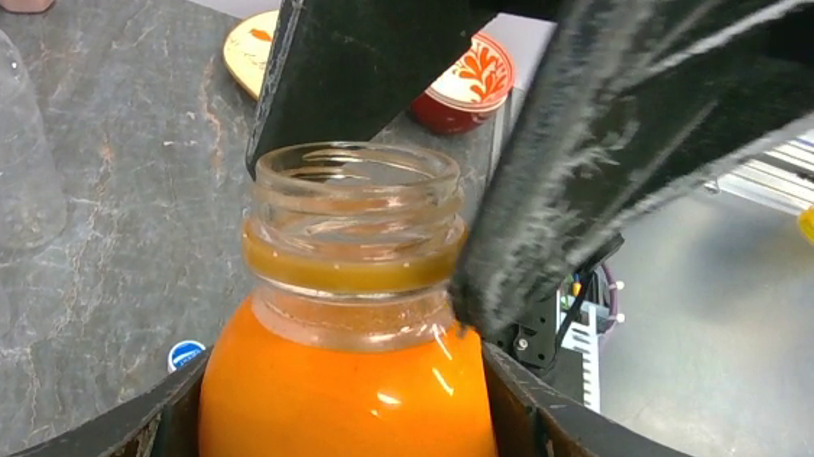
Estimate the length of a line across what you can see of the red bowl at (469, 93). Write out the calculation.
Real span ~ 11.9 cm
Edges: (433, 130), (505, 51)
Span in pixels = sqrt((505 - 433)**2 + (130 - 51)**2) = 107 px
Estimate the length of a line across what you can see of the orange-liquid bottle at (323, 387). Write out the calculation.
Real span ~ 5.3 cm
Edges: (203, 387), (485, 387)
Span in pixels = 485 - 203 = 282 px
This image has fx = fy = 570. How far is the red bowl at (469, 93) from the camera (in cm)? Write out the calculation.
Distance = focal length * real span / span in pixels = 570 * 11.9 / 107 = 63.4 cm
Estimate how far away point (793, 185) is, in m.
0.773
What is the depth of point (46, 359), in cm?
41.1
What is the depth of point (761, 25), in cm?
7.8
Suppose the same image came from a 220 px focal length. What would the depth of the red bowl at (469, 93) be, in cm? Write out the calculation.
Distance = focal length * real span / span in pixels = 220 * 11.9 / 107 = 24.5 cm
